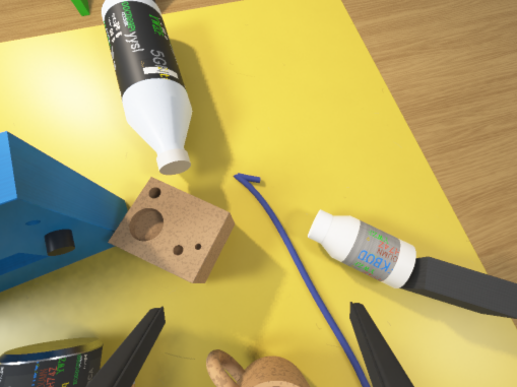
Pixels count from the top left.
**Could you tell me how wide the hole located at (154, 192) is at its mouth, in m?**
0.010 meters

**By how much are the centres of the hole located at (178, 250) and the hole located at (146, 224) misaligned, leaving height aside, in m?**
0.035 meters

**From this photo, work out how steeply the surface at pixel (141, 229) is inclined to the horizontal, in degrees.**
1°

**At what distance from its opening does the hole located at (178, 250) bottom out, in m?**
0.007 meters

